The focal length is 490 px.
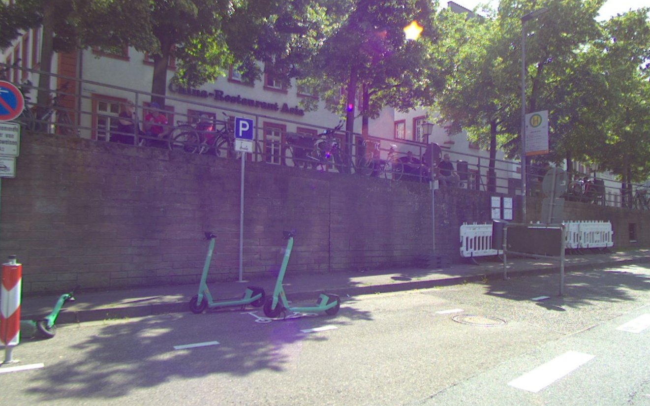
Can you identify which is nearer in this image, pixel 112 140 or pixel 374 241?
pixel 112 140

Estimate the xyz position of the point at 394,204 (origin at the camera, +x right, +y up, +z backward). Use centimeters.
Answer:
(170, -4, -1221)

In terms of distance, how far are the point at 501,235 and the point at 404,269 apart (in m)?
2.35

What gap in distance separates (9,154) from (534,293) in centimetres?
918

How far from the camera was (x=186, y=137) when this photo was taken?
969cm

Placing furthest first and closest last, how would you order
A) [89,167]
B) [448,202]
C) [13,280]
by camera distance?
[448,202] > [89,167] > [13,280]

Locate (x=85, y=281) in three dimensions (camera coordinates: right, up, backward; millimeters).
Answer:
(-3987, -1256, -7931)

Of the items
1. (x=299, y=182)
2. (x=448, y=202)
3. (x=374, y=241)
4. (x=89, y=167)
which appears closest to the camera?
(x=89, y=167)

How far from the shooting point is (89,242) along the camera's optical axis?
799 cm

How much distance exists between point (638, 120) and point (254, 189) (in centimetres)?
2047

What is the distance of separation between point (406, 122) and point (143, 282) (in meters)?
30.7

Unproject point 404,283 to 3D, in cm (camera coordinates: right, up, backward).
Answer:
(154, -151, -965)

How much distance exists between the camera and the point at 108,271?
8.16m

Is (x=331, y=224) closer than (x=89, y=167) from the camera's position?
No

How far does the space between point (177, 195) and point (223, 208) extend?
950 millimetres

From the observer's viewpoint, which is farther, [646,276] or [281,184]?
[646,276]

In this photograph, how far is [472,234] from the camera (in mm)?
13316

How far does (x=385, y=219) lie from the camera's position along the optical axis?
12.0 m

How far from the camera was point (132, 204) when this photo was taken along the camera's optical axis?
8.43 meters

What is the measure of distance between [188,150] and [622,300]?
328 inches

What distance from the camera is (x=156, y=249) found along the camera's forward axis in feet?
28.4

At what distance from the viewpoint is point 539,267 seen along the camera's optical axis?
12.3 meters

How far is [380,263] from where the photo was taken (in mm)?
11873
